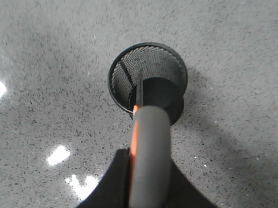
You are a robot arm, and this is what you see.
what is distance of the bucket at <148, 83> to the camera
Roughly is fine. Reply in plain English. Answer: Close to 0.36 m.
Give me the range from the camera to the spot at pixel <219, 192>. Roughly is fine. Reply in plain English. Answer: I'd say 0.31 m.
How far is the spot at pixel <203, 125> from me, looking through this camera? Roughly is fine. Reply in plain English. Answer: Its depth is about 0.34 m.
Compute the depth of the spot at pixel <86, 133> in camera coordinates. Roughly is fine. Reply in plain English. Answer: Maybe 0.36 m.
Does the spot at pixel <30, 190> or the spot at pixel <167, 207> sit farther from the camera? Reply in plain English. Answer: The more distant is the spot at pixel <30, 190>.
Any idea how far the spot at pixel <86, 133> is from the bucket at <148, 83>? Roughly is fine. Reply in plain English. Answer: It comes to 0.12 m.
